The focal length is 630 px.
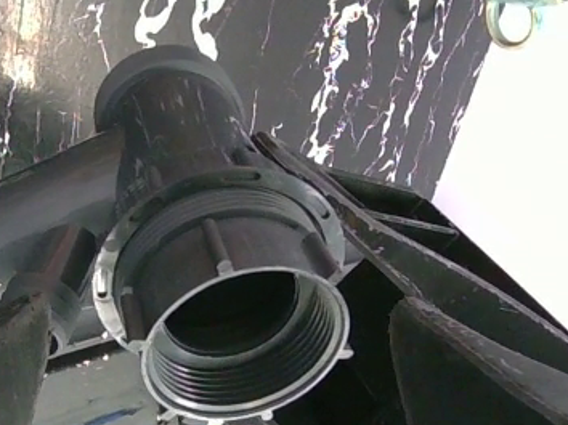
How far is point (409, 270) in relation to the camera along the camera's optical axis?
0.184 m

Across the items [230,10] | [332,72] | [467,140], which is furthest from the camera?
[467,140]

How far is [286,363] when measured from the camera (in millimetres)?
165

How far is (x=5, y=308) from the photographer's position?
12.2cm

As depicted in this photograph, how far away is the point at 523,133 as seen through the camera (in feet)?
2.300

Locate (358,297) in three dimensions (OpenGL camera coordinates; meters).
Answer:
(0.027, -0.032, -0.237)

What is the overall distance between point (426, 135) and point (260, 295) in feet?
1.657

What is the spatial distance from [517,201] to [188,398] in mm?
627

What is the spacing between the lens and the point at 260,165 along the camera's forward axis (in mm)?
159

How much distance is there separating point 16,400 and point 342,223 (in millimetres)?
101

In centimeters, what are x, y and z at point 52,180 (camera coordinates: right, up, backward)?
(-7.5, 1.0, -19.5)

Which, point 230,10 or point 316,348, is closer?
point 316,348

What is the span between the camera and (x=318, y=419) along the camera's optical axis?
0.226 metres

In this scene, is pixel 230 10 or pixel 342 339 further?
pixel 230 10

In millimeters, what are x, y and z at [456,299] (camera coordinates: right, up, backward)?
(49, -25, -182)

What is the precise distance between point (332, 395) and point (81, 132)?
0.649ft

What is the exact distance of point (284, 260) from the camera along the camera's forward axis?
0.140 metres

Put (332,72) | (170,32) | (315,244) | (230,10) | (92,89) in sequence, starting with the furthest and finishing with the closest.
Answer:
(332,72), (230,10), (170,32), (92,89), (315,244)

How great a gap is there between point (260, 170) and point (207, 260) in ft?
0.099

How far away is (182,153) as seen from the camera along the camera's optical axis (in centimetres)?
17.2

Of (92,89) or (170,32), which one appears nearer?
(92,89)

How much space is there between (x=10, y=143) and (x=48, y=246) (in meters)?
0.143

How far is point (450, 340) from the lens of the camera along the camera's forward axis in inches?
4.40
